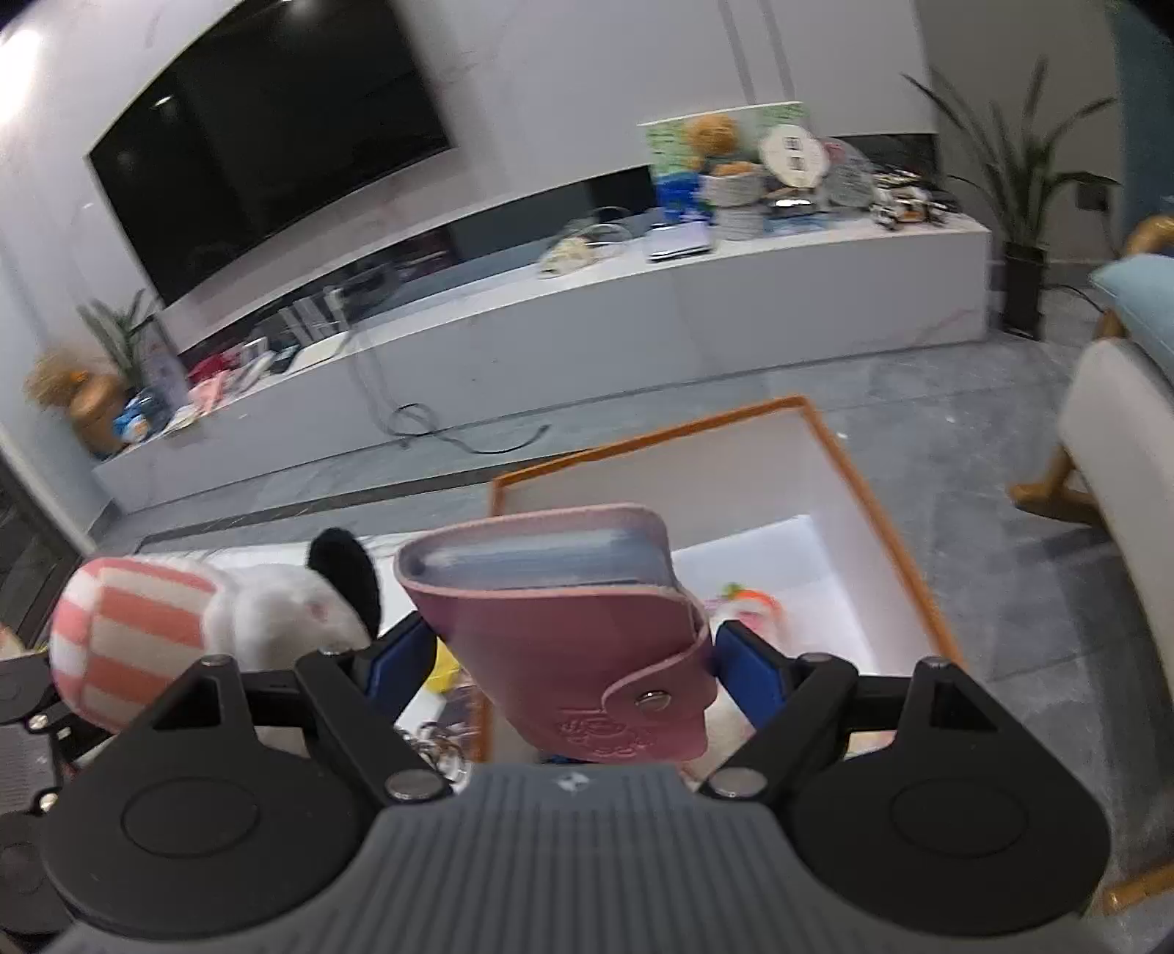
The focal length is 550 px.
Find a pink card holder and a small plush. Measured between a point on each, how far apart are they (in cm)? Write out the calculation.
Pink card holder: pixel (569, 614), depth ≈ 11.1 cm
Small plush: pixel (132, 621), depth ≈ 10.2 cm
Difference in the image plane ≈ 11.1 cm
Depth difference = 11.1 − 10.2 = 0.9 cm
Total distance = √(difference in the image plane² + depth difference²) = √(11.1² + 0.9²) = 11.1 cm
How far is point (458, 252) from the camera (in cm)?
143.8
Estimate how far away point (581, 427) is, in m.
1.323
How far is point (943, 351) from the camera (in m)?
1.108
